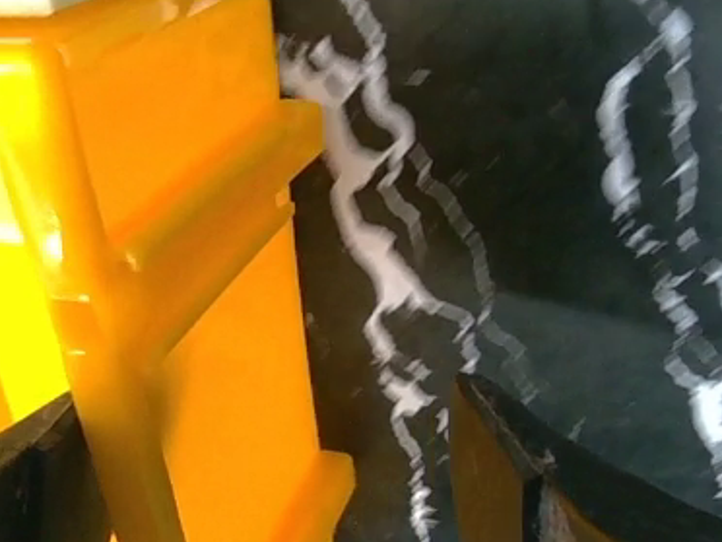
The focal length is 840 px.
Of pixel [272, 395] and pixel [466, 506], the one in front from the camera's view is pixel [466, 506].
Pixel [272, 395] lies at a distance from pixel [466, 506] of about 0.054 metres.
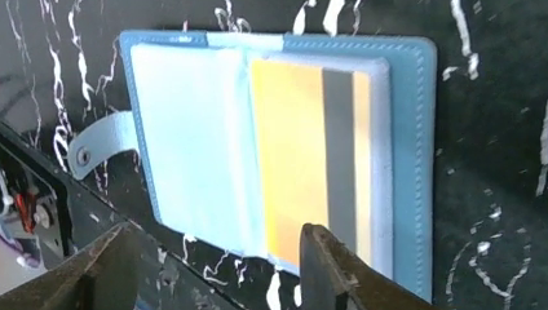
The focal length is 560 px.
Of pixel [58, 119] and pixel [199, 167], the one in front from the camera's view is pixel [199, 167].
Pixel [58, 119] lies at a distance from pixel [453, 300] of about 0.282 metres.
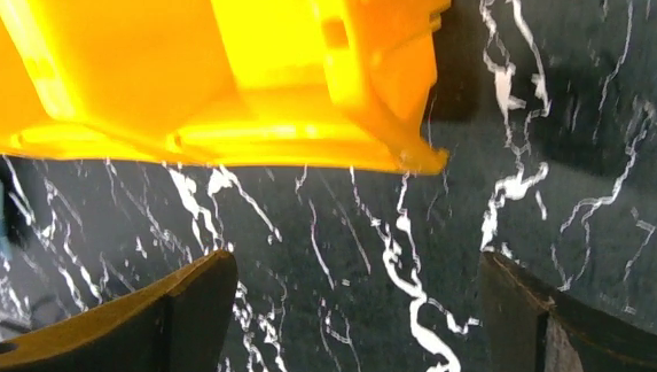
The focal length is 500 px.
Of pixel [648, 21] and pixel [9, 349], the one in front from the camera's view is pixel [9, 349].
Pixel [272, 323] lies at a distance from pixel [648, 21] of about 0.261 metres.
